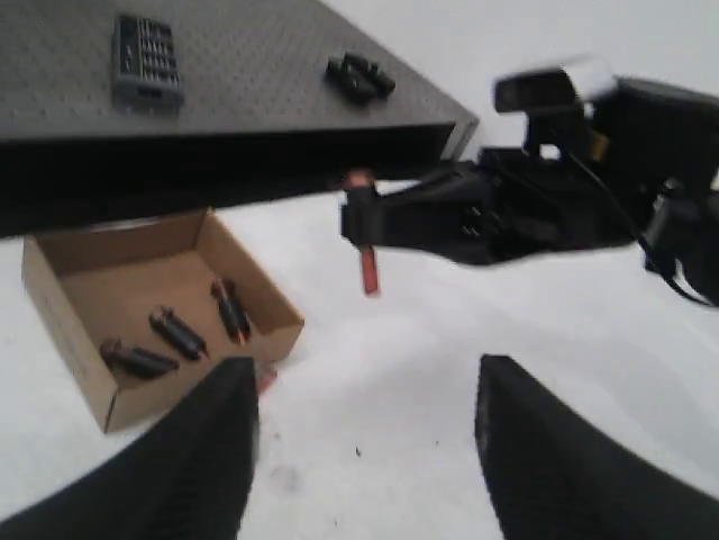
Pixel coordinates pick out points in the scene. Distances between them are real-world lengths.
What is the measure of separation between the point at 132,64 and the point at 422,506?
50.8 centimetres

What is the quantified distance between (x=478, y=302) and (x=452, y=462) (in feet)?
0.727

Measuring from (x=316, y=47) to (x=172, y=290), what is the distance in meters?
0.582

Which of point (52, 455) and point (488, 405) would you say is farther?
point (52, 455)

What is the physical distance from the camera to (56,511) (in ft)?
0.214

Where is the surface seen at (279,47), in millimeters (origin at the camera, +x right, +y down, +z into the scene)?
(-123, -301, 846)

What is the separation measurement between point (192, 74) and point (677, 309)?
28.63 inches

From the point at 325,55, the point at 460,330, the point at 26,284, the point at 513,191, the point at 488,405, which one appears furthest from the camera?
the point at 325,55

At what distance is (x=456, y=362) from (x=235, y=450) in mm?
459

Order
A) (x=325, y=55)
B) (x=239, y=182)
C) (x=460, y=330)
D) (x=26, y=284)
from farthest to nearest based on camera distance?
(x=325, y=55)
(x=239, y=182)
(x=460, y=330)
(x=26, y=284)

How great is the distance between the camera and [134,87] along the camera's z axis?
565 mm

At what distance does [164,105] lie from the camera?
588 mm

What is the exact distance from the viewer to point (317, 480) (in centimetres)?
38.9

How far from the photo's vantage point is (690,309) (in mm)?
788

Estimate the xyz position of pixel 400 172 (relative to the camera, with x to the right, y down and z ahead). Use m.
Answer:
(0.060, -0.109, 0.828)

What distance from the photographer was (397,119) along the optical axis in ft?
2.670

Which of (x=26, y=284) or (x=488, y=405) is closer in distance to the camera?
(x=488, y=405)

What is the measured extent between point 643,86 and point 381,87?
1.806 ft

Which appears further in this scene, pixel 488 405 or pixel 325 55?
pixel 325 55

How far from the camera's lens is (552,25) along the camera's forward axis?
32.63 inches

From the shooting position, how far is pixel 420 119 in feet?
2.786

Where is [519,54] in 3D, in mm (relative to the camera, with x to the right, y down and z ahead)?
(250, -300, 876)

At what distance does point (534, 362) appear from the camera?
584mm
